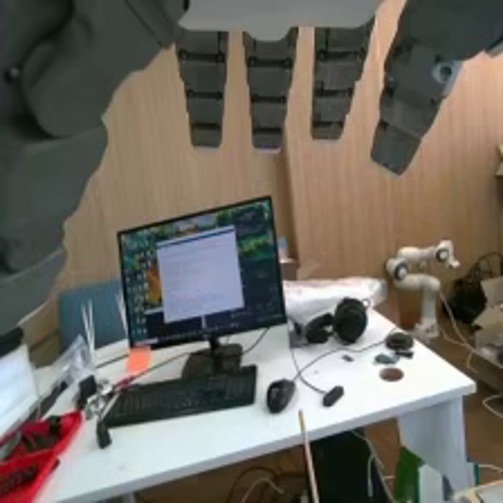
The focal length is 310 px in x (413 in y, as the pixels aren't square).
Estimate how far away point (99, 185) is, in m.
2.731
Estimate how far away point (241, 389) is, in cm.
86.9
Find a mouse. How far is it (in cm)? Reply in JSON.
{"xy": [279, 394], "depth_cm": 78.0}
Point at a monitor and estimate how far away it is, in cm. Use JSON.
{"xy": [212, 275], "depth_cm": 104.3}
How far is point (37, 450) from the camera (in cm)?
80.5
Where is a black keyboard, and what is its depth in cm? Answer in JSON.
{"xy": [138, 405], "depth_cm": 89.9}
